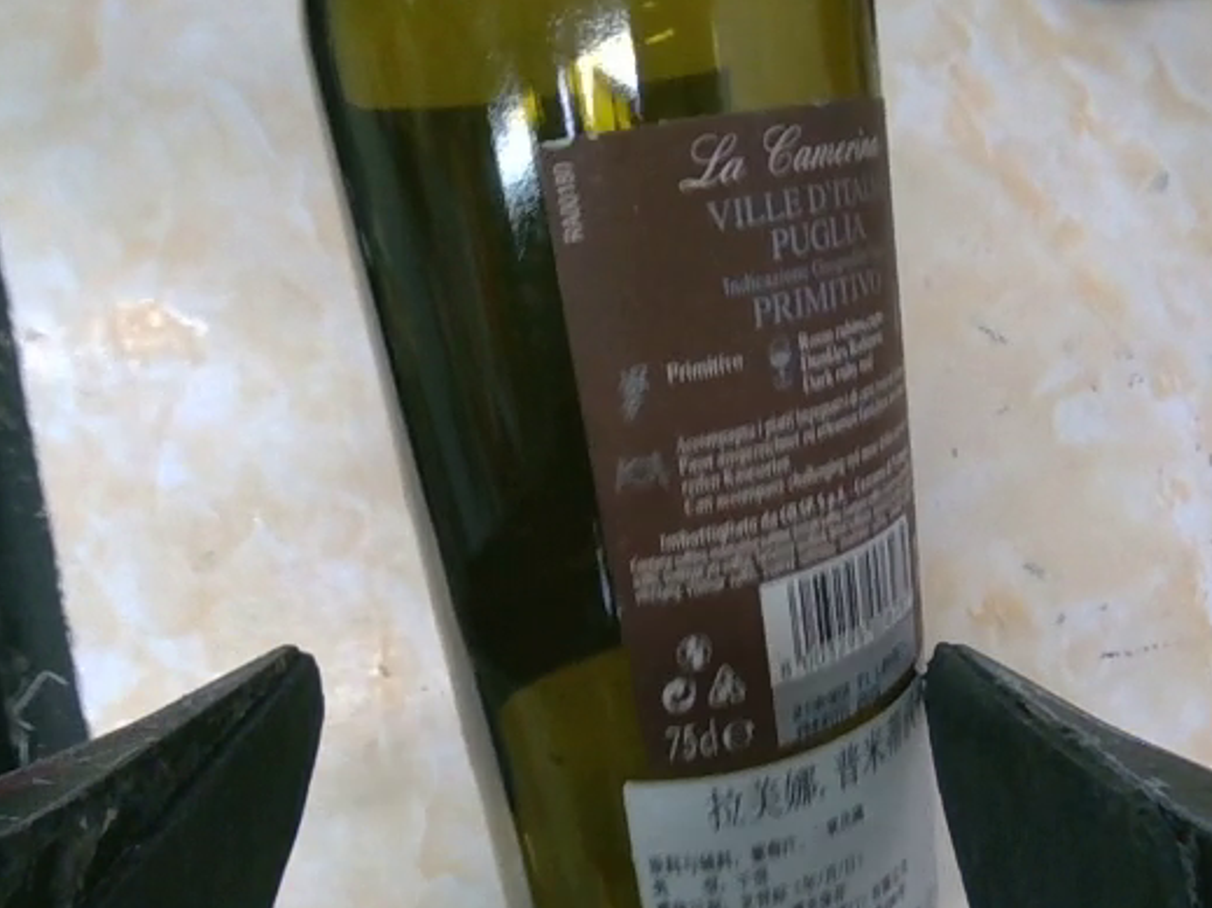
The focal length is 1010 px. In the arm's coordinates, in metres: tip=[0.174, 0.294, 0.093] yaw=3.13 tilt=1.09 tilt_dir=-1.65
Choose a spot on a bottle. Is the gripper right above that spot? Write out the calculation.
Bottle: pixel (610, 143)
Going straight down, the gripper lands at: (623, 668)
Gap right in the image ≈ -0.008 m
Gap up in the image ≈ 0.051 m
Image right, in the arm's axes = (cos(yaw), sin(yaw)) = (cos(3.13), sin(3.13)) = (-1.000, 0.012)
Image up, in the arm's axes = (-sin(yaw), cos(yaw)) = (-0.012, -1.000)
Move = gap right × image right + gap up × image up = -0.008 × (-1.000, 0.012) + 0.051 × (-0.012, -1.000) = (0.007, -0.051) m
New position = tip + move = (0.174, 0.294) + (0.007, -0.051) = (0.181, 0.243) m
Distance to move = √(0.007² + (-0.051)²) = 0.051 m
Lined up (within 0.02 m)? 0.051 ≥ 0.02, so no
